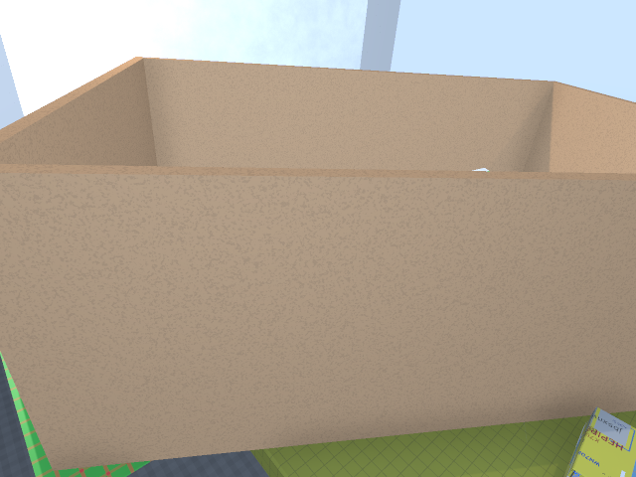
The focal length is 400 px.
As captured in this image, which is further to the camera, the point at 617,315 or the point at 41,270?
the point at 617,315

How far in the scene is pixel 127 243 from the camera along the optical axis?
20.3cm

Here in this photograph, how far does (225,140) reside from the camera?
57.1cm

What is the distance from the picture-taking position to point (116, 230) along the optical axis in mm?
198

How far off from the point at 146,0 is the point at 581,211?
2.652 feet

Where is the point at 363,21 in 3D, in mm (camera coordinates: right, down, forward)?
(123, -591, 1099)

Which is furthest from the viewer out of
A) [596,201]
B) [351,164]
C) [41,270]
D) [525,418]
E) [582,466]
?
[351,164]

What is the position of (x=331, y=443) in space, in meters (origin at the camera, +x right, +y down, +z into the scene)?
(0.010, 0.160, 0.316)

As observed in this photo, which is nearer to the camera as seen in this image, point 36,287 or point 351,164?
point 36,287

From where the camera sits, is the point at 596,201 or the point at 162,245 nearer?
the point at 162,245

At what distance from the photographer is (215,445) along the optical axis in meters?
0.295

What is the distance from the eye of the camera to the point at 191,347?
24.4cm

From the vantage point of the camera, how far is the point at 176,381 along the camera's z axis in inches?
10.08

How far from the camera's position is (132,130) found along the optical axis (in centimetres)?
45.1

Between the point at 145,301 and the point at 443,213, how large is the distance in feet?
0.562

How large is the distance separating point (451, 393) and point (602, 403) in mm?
152

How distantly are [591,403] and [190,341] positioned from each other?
338 mm

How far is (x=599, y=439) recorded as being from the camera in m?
0.305

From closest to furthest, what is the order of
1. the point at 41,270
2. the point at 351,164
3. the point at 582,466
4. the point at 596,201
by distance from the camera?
the point at 41,270
the point at 596,201
the point at 582,466
the point at 351,164

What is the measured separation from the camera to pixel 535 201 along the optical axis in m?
0.229

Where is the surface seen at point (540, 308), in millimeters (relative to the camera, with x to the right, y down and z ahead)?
(151, 48, 275)

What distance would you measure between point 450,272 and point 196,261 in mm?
149

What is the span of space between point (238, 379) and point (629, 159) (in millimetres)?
515
